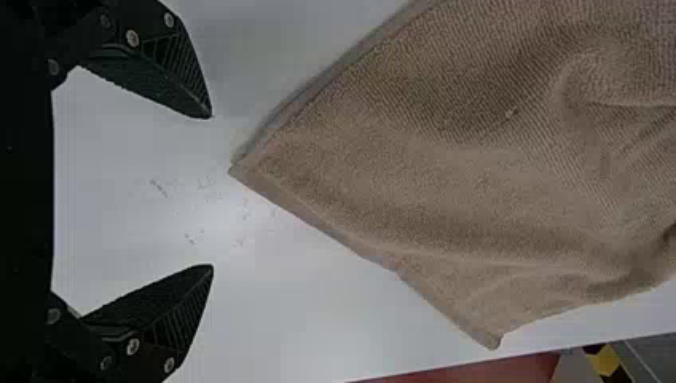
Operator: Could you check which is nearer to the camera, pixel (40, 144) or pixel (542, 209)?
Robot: pixel (40, 144)
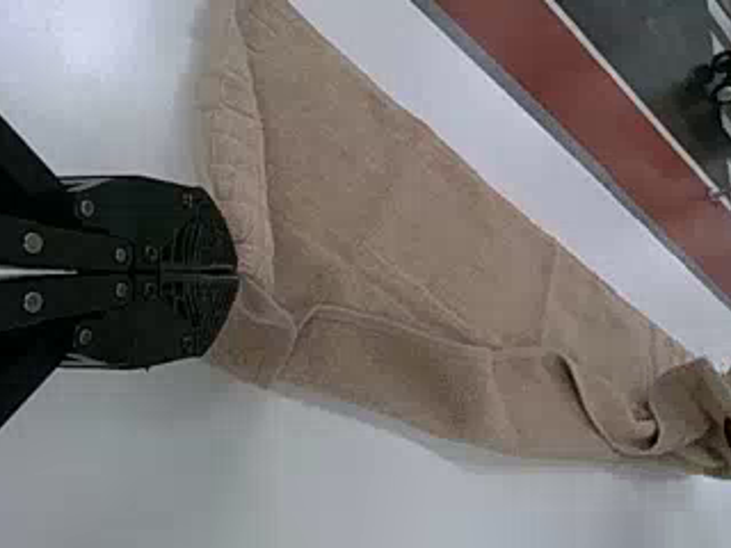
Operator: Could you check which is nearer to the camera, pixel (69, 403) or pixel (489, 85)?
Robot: pixel (69, 403)
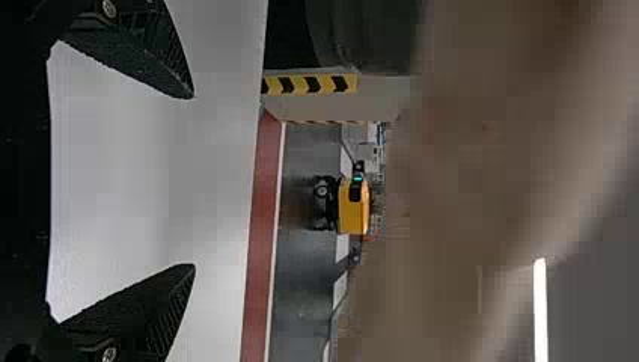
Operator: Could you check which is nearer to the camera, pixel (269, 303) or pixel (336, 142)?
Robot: pixel (269, 303)
